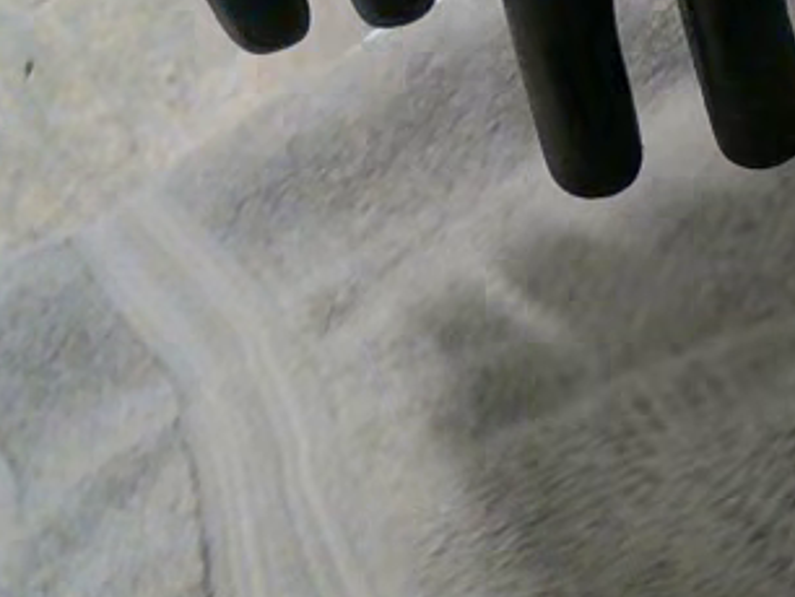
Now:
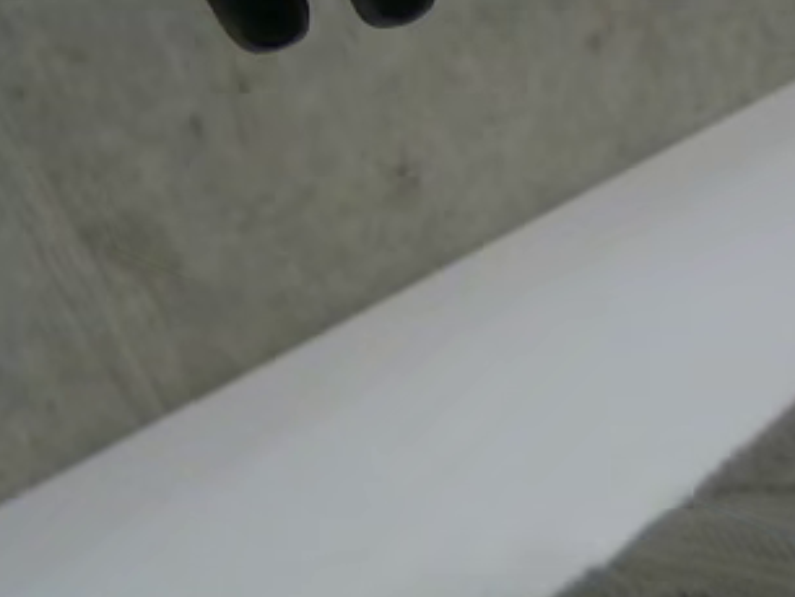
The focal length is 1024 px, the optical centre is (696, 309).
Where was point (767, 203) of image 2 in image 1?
out of view
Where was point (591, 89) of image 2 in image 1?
out of view
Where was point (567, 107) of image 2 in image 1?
out of view
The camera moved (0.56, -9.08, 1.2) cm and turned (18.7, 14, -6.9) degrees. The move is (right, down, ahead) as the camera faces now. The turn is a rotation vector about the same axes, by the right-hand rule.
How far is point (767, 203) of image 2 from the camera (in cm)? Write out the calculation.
In image 1: out of view, so can't triangulate
Depth by eye ≈ 70.4 cm
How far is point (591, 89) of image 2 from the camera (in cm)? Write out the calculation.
In image 1: out of view, so can't triangulate
Depth by eye ≈ 82.4 cm
